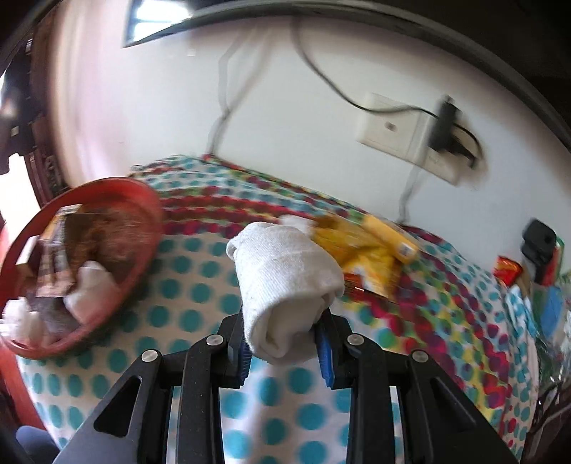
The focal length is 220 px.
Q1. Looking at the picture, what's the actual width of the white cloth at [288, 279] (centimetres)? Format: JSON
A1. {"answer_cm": 4.5}

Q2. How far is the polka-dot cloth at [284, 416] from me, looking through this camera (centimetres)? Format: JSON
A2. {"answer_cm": 13.3}

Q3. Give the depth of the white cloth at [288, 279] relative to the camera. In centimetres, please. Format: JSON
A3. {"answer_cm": 8.7}

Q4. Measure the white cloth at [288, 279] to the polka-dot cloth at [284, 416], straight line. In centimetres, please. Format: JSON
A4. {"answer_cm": 13.1}

